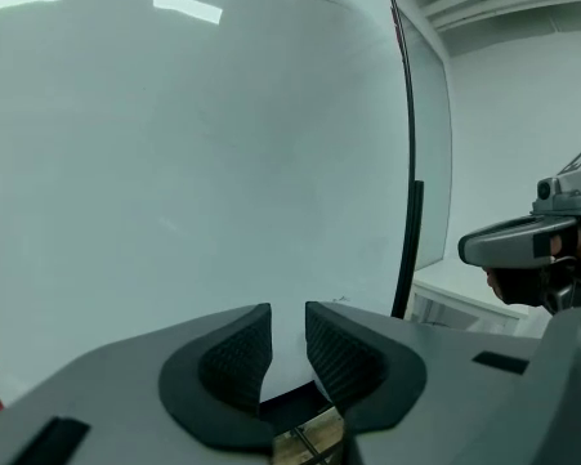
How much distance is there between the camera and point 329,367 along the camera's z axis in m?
0.078

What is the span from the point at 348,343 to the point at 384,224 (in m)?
0.263

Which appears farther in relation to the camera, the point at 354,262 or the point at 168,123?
the point at 354,262

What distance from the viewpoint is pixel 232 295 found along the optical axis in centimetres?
17.4

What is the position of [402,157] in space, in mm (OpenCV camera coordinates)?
(193, -125, 293)

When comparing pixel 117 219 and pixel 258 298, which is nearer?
pixel 117 219

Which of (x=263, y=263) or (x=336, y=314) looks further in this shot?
(x=263, y=263)

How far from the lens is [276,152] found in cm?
17.1

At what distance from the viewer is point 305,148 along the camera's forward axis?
0.188 meters

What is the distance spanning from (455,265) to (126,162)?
1648 millimetres

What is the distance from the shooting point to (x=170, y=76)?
108mm

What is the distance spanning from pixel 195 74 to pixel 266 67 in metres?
0.068

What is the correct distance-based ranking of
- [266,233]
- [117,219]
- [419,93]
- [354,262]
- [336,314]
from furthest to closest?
[419,93]
[354,262]
[266,233]
[117,219]
[336,314]

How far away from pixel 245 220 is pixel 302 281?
0.317 feet

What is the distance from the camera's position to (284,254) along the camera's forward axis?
19.7 centimetres

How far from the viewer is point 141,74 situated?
0.095 meters

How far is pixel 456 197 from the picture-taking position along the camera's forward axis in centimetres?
129.1

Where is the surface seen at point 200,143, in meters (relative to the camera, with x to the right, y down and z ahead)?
(-0.071, -0.069, 0.134)

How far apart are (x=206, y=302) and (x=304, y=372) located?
0.624ft

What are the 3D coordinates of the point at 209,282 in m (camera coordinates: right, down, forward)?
(-0.070, 0.045, 0.160)

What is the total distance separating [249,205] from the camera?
0.167 m

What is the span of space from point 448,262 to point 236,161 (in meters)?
1.657

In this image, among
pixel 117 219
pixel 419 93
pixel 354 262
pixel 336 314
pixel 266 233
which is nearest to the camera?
pixel 336 314
